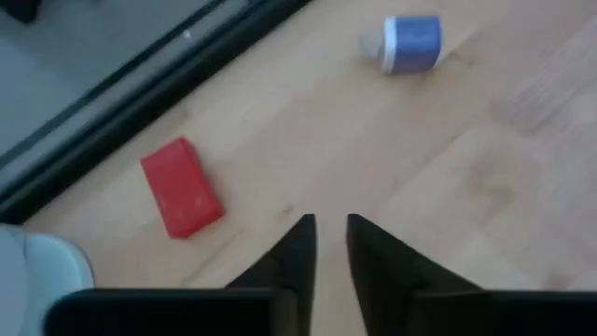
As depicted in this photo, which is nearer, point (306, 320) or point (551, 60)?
point (306, 320)

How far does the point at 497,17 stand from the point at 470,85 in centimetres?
6.2

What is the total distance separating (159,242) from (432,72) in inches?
8.56

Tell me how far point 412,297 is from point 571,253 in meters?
0.162

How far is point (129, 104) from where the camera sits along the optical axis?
0.221m

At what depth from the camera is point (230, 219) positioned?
196 millimetres

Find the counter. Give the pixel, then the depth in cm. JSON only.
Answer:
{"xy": [485, 188], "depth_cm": 17.7}

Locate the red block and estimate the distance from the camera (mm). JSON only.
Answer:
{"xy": [182, 198], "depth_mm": 190}

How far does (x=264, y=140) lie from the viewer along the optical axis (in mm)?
211

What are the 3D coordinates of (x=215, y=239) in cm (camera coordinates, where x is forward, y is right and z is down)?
(19.3, -5.4, 4.4)

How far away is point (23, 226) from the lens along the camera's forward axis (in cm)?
21.8

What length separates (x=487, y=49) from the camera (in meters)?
0.208

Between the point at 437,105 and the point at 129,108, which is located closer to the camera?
the point at 437,105

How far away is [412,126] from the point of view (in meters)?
0.197

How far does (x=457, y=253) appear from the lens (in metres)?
0.168

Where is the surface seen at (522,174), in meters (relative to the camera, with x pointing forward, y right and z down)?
(0.177, 0.131, 0.002)

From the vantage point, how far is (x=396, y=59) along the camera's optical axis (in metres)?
0.194

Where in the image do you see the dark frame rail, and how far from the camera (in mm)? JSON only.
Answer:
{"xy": [141, 93], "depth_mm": 222}

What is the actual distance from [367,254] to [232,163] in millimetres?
147
